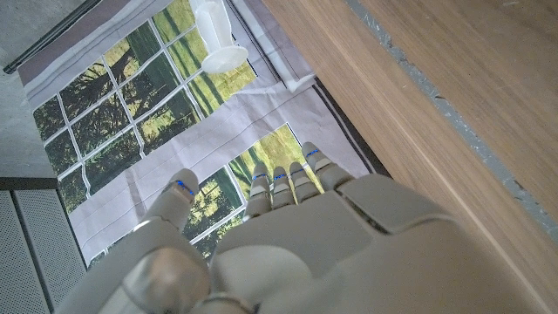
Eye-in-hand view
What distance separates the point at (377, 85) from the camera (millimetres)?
Close to 315 millimetres.
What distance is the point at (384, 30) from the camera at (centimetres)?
23.9 centimetres from the camera.
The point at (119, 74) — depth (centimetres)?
I'd estimate 62.3 centimetres.
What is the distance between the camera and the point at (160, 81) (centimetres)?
Roughly 59.7 centimetres from the viewpoint.
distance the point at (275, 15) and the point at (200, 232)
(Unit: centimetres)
approx 57.7 centimetres
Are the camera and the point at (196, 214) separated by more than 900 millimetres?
No
